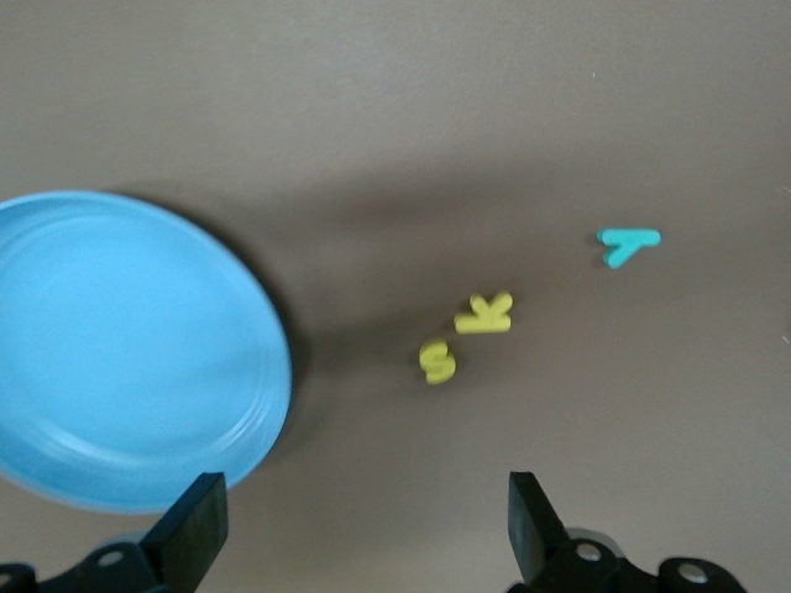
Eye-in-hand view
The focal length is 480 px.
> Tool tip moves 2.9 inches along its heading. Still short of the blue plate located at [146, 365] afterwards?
Yep.
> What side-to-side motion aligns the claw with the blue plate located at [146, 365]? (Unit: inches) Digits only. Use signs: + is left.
+6
